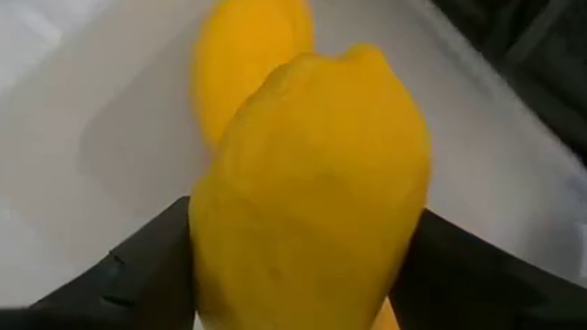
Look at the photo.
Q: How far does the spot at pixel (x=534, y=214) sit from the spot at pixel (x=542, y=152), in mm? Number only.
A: 29
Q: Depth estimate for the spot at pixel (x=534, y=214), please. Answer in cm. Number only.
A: 22.8
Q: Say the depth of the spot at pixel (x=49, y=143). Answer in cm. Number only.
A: 17.9
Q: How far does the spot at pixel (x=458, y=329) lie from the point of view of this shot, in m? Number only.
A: 0.077
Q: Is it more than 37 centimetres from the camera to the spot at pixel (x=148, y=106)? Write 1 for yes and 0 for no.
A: 0
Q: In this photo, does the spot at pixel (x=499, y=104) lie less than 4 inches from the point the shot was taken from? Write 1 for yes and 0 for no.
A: 0
